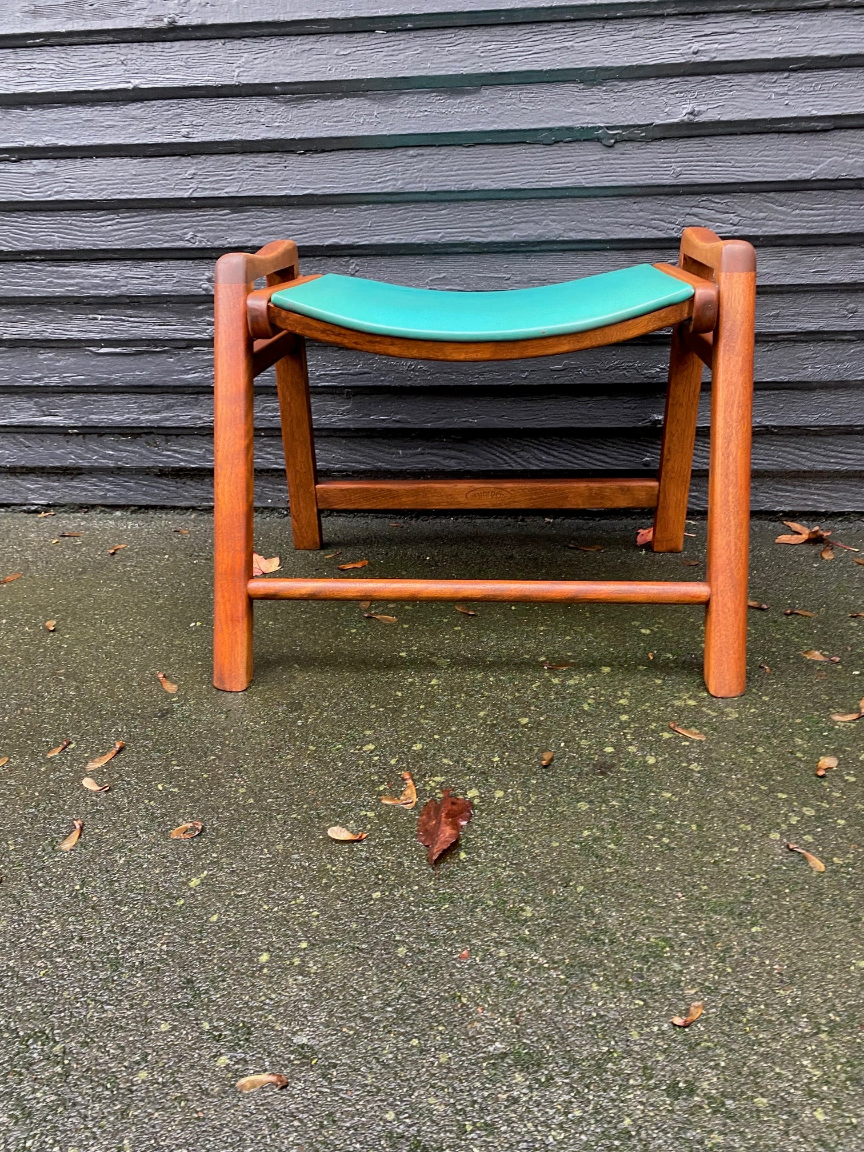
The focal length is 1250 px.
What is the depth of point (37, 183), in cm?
160.6
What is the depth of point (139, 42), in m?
1.530
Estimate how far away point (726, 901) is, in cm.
95.6
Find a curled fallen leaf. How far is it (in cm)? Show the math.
Position in the image: (443, 823)
Endpoints: (426, 858), (459, 796)
Size in pixels = sqrt((459 - 426)^2 + (858 - 796)^2) = 70 px
Real size ≈ 5.8 cm
Depth = focal length * real size / size in pixels = 1250 * 5.8 / 70 = 103.6 cm
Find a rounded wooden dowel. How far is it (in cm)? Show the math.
Position in the image: (484, 591)
Endpoints: (249, 588), (708, 591)
Size in pixels = sqrt((708 - 249)^2 + (591 - 588)^2) = 459 px
Real size ≈ 44.7 cm
Depth = focal length * real size / size in pixels = 1250 * 44.7 / 459 = 121.7 cm
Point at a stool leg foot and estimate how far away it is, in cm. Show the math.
Position in the image: (730, 487)
Endpoints: (723, 695), (736, 273)
Size in pixels = sqrt((736 - 723)^2 + (695 - 273)^2) = 422 px
Real size ≈ 40.5 cm
Depth = focal length * real size / size in pixels = 1250 * 40.5 / 422 = 120.0 cm
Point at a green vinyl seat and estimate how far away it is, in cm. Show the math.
Position in the image: (485, 306)
Endpoints: (278, 306), (692, 292)
Size in pixels = sqrt((692 - 278)^2 + (306 - 292)^2) = 414 px
Real size ≈ 40.8 cm
Depth = focal length * real size / size in pixels = 1250 * 40.8 / 414 = 123.2 cm
